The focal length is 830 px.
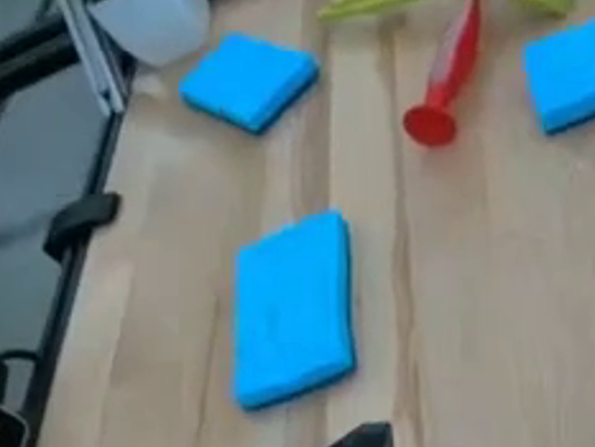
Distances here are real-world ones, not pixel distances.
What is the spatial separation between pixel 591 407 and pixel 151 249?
0.321 meters

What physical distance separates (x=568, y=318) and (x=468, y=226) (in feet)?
0.281

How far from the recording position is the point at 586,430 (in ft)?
1.010

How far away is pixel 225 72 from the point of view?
2.036 ft

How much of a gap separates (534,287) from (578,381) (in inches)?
2.27

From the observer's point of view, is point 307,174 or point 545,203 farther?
point 307,174

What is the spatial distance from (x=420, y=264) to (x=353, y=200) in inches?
2.97

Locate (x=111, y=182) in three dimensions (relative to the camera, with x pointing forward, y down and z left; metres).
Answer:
(0.636, -0.027, 0.129)

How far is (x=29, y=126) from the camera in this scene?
10.010 feet

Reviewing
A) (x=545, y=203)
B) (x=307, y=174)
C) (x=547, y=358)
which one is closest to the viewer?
(x=547, y=358)

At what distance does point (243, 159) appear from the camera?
1.860 ft

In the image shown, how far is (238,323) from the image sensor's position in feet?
1.436

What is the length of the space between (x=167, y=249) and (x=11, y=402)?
0.126 m

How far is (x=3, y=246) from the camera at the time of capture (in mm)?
2568

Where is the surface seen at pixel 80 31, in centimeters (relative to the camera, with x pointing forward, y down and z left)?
(70.5, -14.5, 16.2)

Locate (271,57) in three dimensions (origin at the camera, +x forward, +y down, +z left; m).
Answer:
(0.602, -0.113, 0.014)

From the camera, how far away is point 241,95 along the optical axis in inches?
23.30

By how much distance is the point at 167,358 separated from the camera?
475 mm

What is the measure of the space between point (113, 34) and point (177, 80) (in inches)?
2.24

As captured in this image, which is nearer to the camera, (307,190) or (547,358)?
(547,358)

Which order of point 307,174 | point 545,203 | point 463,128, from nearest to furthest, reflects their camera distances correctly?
point 545,203 < point 463,128 < point 307,174

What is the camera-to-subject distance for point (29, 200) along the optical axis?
2687mm
